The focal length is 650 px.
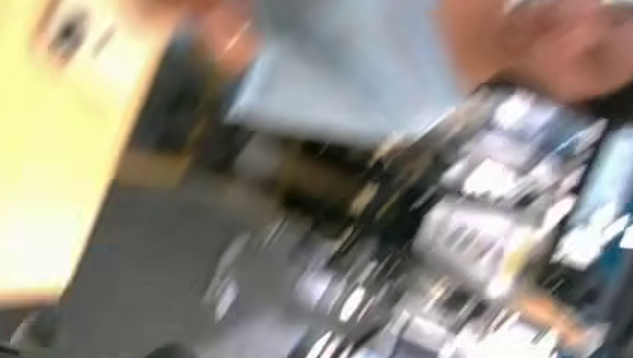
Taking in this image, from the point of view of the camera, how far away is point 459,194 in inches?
88.58

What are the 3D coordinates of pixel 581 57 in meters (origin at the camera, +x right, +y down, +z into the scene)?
(0.373, -0.169, 0.961)

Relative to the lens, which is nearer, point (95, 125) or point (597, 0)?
point (95, 125)

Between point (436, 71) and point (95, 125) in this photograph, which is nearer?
point (95, 125)

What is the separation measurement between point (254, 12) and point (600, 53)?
506mm

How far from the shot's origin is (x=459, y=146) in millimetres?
2283

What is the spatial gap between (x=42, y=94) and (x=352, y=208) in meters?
1.834

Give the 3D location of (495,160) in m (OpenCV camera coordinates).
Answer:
(0.606, -0.060, 2.270)

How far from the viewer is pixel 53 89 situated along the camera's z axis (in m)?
0.583

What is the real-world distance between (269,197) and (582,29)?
1.632 meters

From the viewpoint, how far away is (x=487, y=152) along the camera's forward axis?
2272mm

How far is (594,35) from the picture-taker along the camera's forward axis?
0.947 meters

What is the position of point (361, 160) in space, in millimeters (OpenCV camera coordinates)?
(157, -63, 2361)

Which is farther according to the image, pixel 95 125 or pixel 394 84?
pixel 394 84

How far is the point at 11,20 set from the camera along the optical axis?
0.504m

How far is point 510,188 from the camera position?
7.426 feet

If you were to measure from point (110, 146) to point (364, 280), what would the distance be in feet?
5.616

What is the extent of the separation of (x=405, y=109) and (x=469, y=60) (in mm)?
120

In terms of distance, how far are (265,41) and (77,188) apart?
1.424 ft

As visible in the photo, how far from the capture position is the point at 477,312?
2.199m

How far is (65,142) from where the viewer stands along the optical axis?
2.059 ft
